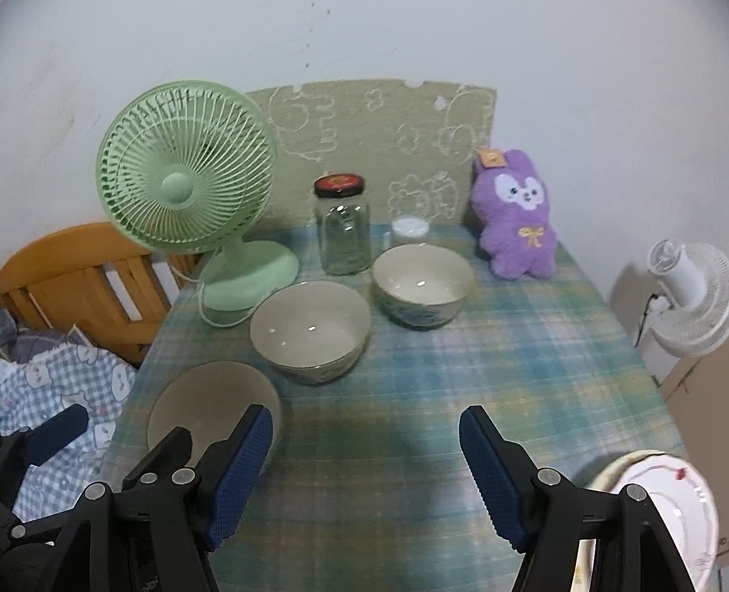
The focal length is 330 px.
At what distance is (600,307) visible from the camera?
1.384 feet

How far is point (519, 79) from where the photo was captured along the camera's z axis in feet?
1.350

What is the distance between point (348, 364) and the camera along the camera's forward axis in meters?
0.307

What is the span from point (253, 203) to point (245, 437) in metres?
0.313

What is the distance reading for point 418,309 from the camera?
0.342 m

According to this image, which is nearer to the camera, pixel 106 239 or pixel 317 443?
pixel 317 443

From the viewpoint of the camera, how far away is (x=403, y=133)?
48.8cm

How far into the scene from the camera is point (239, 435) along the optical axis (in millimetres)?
89

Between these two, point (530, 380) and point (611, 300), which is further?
point (611, 300)

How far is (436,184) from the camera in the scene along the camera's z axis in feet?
1.787

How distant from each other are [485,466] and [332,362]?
0.206 meters

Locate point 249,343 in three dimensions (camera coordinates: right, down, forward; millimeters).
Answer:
(-145, 59, 394)

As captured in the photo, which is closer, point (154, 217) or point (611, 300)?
point (154, 217)

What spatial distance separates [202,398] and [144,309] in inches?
22.23

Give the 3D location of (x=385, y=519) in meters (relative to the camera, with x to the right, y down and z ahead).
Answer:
(0.018, 0.186, 0.227)

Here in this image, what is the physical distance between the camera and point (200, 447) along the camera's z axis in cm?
26.2

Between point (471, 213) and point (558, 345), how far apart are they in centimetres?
30.6

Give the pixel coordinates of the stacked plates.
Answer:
[670, 509]

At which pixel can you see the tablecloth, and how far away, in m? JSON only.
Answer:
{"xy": [421, 387], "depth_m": 0.334}
